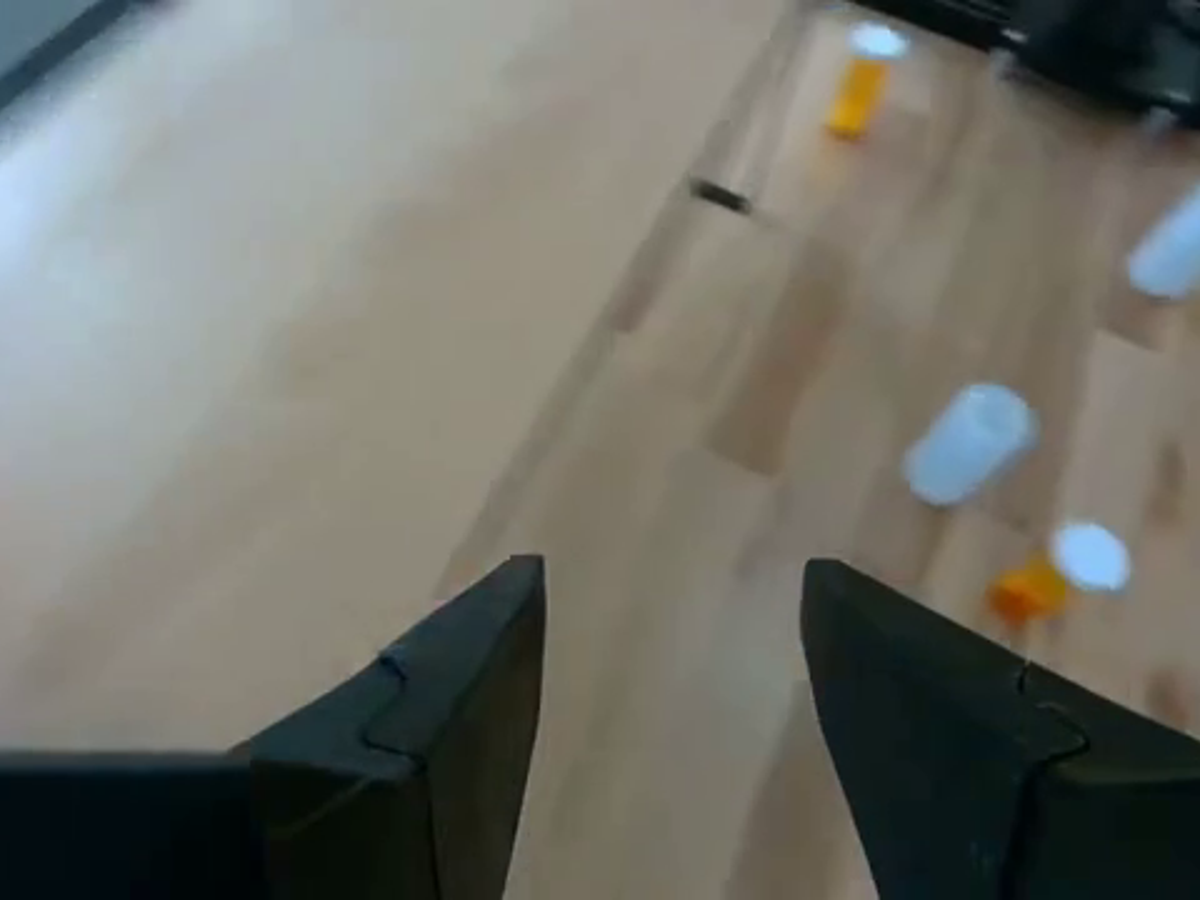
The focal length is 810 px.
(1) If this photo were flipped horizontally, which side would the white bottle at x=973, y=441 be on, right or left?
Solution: left
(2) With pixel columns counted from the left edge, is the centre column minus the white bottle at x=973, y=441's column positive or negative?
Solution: negative
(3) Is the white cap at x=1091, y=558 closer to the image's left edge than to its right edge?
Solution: no
